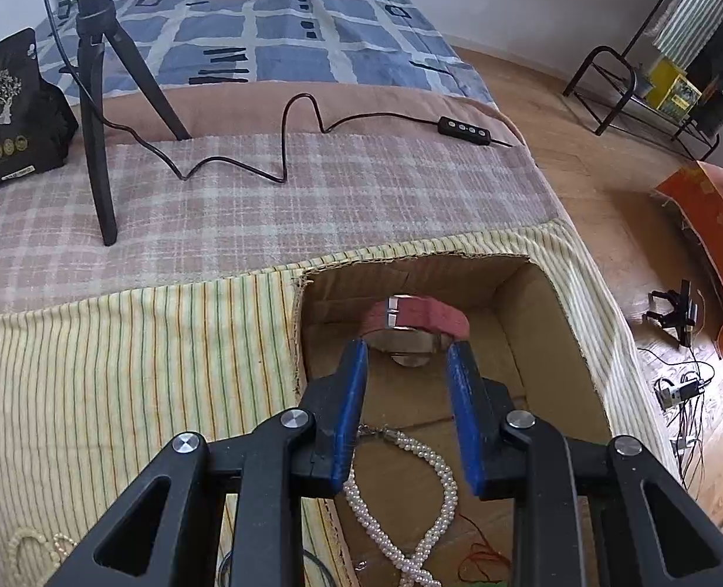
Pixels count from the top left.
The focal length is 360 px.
Q: Kindly provide the distance between the spot at (x=337, y=267) and the cardboard box at (x=568, y=335). Tell me briefly.
A: approx 15.7 cm
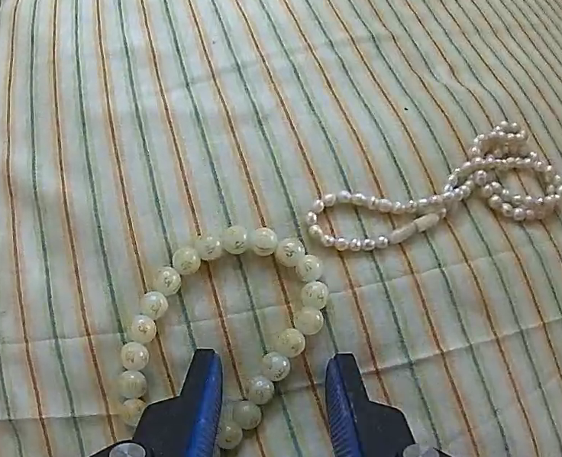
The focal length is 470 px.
Q: Kindly provide the distance between the spot at (x=450, y=357) and the spot at (x=333, y=431). Tell me briefly.
A: approx 4.2 cm
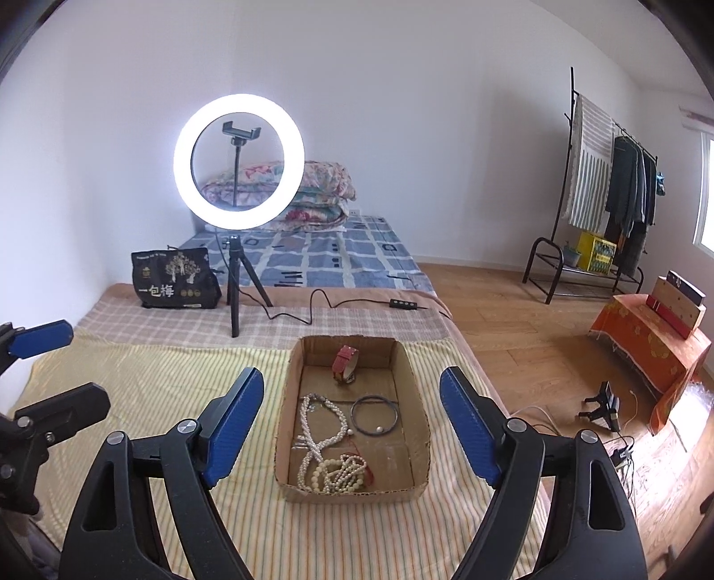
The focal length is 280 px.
Q: Kindly provide the distance between the striped cloth at (x=147, y=388) and the black bag at (x=175, y=280). Tell me briefly.
A: approx 29.1 cm
